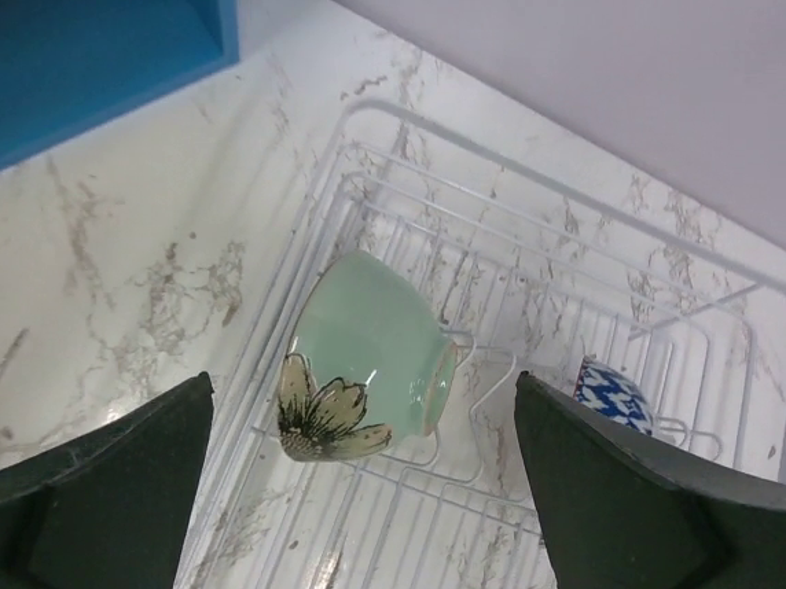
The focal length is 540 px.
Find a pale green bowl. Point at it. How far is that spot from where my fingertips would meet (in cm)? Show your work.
Where the fingertips would meet: at (361, 390), depth: about 14.9 cm
Pale green bowl: at (368, 363), depth: about 25.0 cm
Ahead = object depth - fingertip depth = 25.0 - 14.9 = 10.1 cm
Right of the fingertips: about 0.2 cm
Down from the fingertips: about 0.1 cm
Distance = sqrt(ahead^2 + right^2 + down^2) = sqrt(10.1^2 + 0.2^2 + 0.1^2) = 10.1 cm
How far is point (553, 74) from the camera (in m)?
0.416
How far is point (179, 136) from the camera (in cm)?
38.7
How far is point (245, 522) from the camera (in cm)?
34.2
